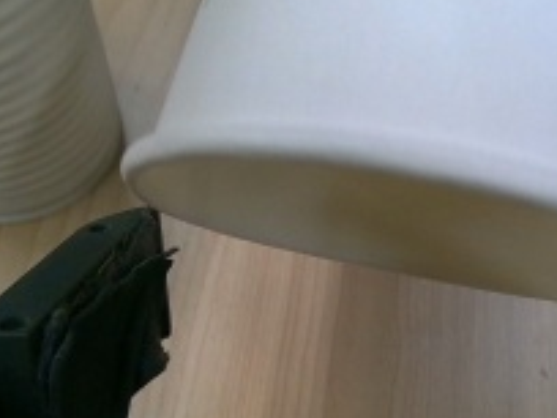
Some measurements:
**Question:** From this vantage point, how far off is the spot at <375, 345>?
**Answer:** It's roughly 8 inches from the lens.

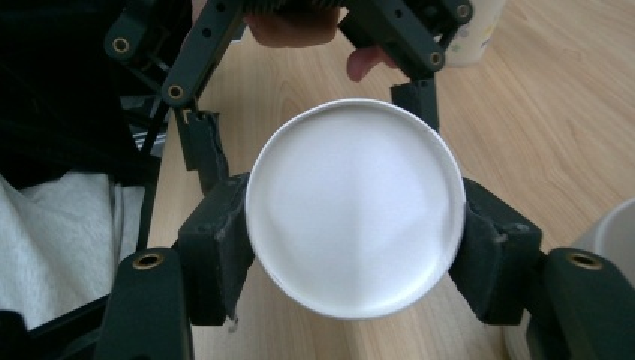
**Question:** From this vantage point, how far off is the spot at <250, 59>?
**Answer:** It's roughly 15 inches from the lens.

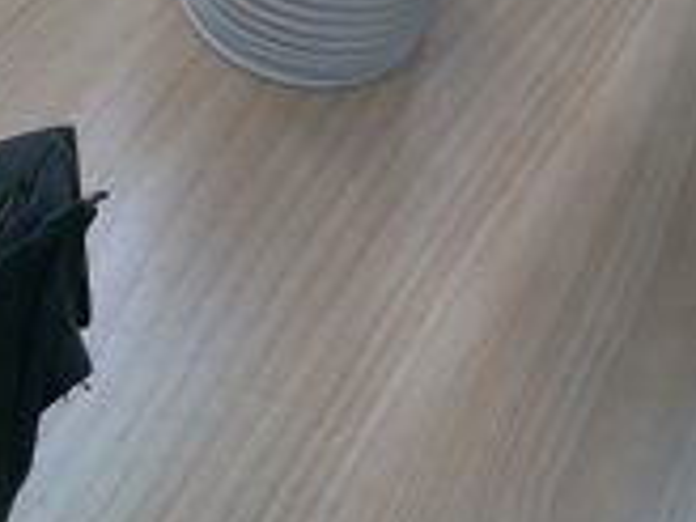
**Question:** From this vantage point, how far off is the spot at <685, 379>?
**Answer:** It's roughly 9 inches from the lens.

